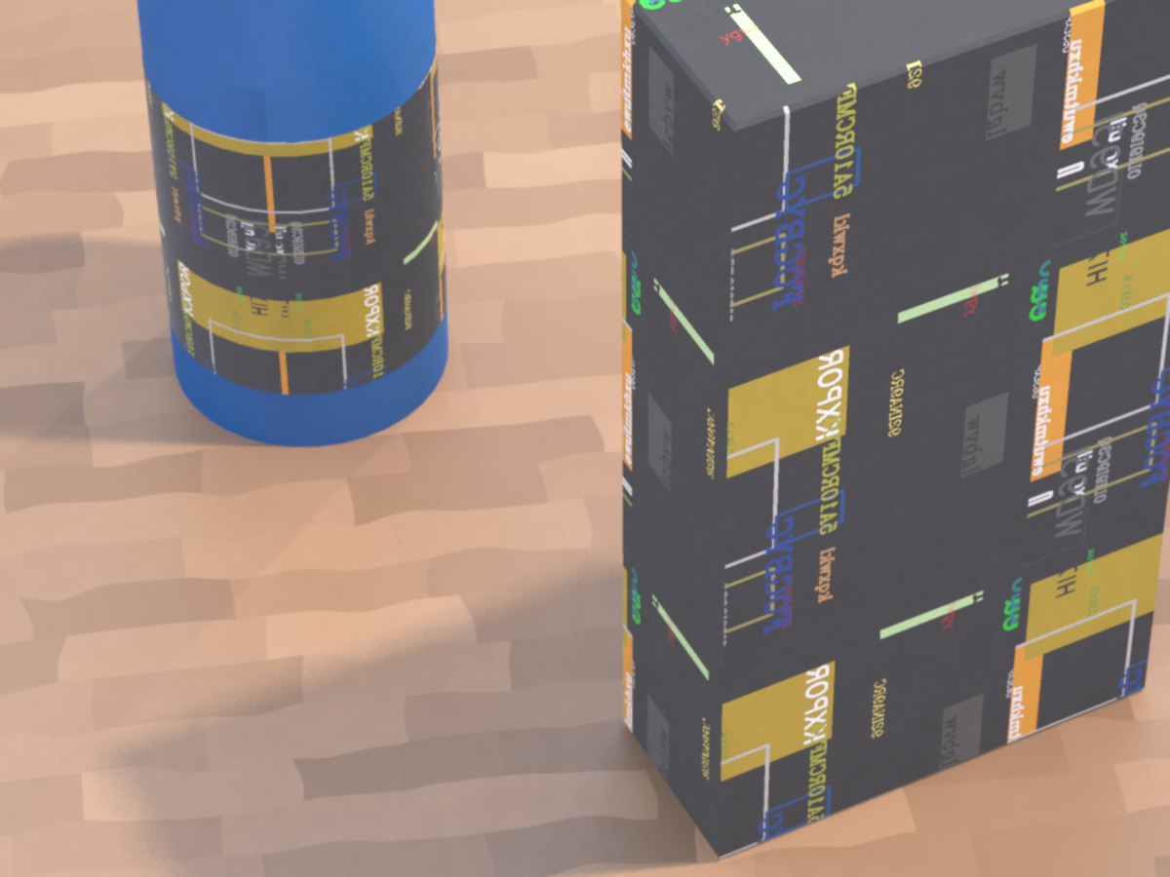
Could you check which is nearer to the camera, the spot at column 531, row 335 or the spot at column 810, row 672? The spot at column 810, row 672.
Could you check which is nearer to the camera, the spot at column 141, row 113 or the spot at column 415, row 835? The spot at column 415, row 835.
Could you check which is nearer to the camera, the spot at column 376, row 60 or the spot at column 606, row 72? The spot at column 376, row 60.
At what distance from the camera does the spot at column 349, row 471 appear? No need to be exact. 893 mm.
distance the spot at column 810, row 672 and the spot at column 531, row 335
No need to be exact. 151 mm.
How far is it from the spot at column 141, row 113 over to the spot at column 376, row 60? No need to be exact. 149 mm.
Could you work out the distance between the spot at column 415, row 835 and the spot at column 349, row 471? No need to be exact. 98 mm.
